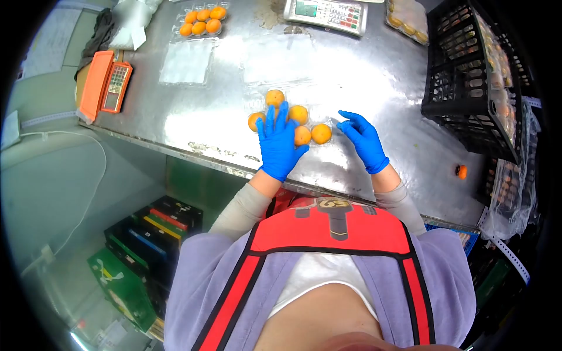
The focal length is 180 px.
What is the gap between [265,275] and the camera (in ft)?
0.594

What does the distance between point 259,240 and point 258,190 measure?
0.519 feet

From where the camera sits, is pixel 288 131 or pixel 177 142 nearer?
pixel 288 131

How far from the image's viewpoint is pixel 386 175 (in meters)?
0.311

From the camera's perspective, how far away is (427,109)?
377 millimetres

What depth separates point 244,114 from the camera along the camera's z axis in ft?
1.578

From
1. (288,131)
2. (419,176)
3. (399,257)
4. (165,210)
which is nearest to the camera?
(399,257)

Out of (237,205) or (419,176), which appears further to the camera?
(419,176)

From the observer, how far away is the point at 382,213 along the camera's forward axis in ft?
0.773

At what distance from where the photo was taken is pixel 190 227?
4.030 feet

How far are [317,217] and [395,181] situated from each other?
0.662ft

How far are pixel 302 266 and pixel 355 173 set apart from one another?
14.64 inches

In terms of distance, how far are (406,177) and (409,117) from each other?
18.3cm

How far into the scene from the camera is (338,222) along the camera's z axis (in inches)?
9.15

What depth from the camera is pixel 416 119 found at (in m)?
0.403

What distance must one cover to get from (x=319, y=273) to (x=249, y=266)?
0.084m

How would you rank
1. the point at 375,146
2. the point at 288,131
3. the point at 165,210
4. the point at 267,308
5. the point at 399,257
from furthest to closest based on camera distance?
the point at 165,210 > the point at 288,131 > the point at 375,146 > the point at 399,257 > the point at 267,308

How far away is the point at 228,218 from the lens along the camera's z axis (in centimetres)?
36.9

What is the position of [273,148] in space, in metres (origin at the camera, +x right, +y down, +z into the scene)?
(0.000, -0.052, 0.393)

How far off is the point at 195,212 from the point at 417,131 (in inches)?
60.69

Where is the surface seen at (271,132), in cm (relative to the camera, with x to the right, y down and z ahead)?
(-0.5, -8.8, 39.4)

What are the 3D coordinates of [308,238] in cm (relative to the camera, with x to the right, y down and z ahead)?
(4.4, 8.3, 21.4)

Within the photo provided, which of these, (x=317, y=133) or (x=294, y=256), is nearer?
(x=294, y=256)
